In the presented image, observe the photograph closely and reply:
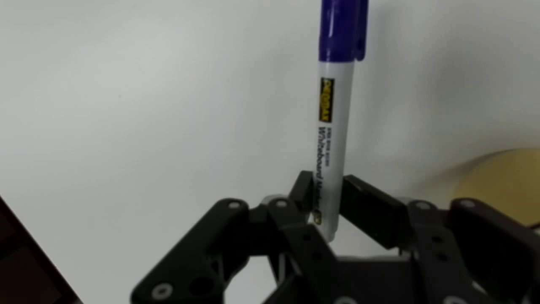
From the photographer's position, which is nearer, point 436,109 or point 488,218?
point 488,218

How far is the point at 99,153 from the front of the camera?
312mm

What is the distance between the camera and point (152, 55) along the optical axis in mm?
245

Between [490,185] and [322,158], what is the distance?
0.131 m

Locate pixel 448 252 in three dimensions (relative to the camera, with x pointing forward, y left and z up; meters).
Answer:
(0.088, -0.050, -0.028)

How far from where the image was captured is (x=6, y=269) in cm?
127.9

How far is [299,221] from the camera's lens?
111 mm

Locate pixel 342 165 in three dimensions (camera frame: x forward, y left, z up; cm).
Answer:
(14.9, -3.4, -0.6)

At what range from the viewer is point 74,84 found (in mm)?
285

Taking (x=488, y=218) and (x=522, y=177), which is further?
(x=522, y=177)

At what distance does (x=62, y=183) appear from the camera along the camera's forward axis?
0.352 m

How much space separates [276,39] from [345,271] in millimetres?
168

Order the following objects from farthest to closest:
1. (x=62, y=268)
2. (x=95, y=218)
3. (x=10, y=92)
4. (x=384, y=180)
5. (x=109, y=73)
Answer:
1. (x=62, y=268)
2. (x=95, y=218)
3. (x=10, y=92)
4. (x=109, y=73)
5. (x=384, y=180)

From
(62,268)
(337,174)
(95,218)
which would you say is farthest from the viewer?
(62,268)

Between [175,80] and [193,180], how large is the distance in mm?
92

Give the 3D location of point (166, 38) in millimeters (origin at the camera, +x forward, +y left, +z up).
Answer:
(236, 81, 88)

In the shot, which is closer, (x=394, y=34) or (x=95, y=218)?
(x=394, y=34)

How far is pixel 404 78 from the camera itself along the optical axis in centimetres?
19.6

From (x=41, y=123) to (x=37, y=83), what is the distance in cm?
4.4

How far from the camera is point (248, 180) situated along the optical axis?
0.876 feet

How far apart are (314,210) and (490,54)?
145 mm

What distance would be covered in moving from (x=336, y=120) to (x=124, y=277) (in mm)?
376

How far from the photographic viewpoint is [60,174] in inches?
13.62
